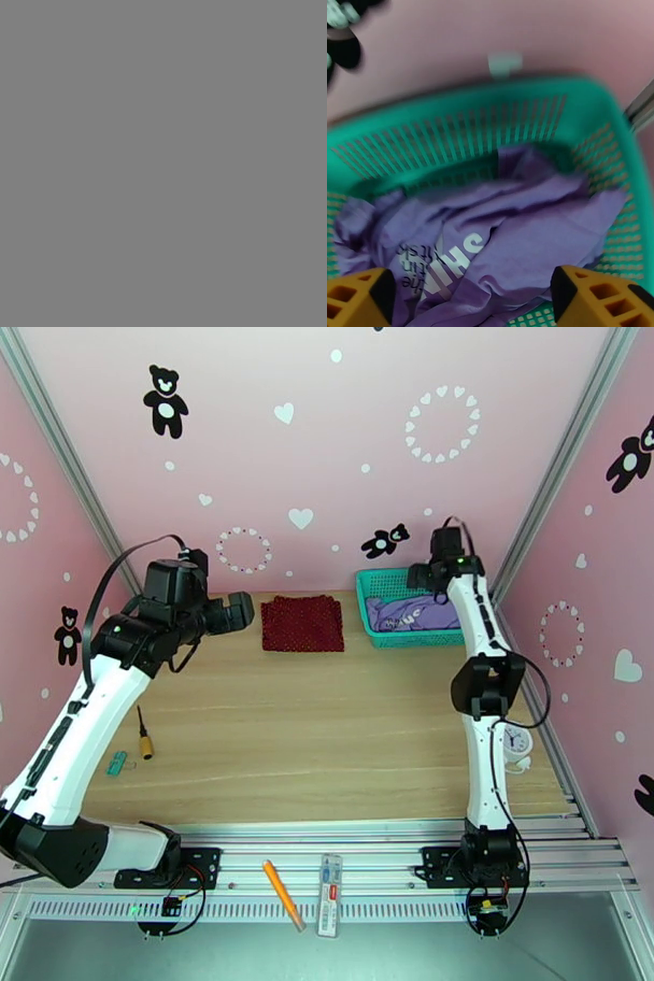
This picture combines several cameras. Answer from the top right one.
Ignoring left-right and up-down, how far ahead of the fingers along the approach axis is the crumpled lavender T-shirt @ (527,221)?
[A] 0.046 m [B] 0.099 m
B

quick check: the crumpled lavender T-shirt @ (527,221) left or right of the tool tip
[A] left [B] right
B

